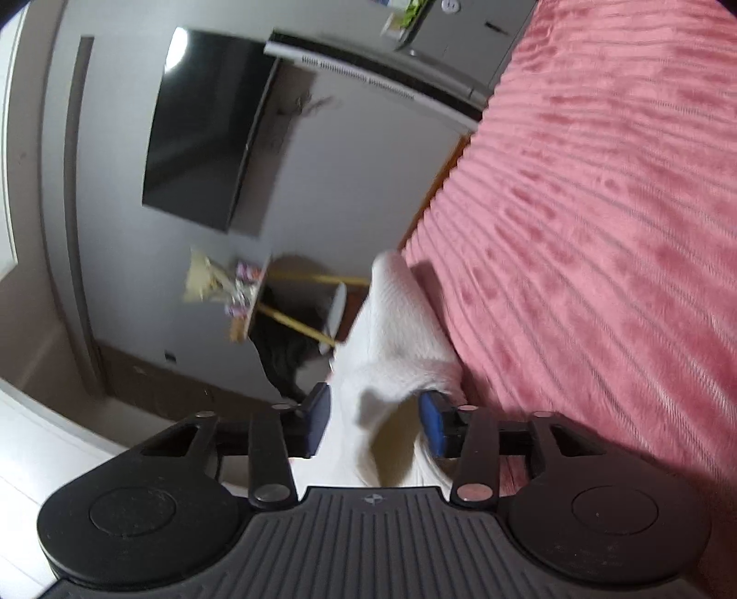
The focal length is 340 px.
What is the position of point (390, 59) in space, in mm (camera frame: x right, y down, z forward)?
(69, -1011, 1101)

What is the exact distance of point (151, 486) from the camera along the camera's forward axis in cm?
5.0

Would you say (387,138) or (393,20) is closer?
(393,20)

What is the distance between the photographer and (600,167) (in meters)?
0.097

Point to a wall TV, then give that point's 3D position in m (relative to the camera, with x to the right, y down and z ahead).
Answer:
[203, 129], at (-0.798, -0.862, 1.309)

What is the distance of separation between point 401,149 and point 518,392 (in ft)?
5.279

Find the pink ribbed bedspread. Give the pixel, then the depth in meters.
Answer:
[599,231], 0.096 meters

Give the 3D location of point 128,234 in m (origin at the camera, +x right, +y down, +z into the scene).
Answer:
(-1.508, -0.483, 1.690)

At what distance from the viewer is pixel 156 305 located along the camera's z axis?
2.040 m

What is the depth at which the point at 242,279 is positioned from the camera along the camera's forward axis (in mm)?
1651

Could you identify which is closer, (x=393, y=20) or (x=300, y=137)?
(x=393, y=20)

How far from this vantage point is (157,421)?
2.523 meters

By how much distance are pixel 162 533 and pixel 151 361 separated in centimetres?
298.3

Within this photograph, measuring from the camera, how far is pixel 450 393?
0.133 meters

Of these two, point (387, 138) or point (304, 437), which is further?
point (387, 138)

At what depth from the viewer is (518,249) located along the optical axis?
14.1cm

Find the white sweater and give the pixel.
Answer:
[396, 337]

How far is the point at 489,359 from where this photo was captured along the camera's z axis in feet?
0.451

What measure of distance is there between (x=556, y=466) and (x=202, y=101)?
173.3 centimetres

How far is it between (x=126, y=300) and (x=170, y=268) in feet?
1.815
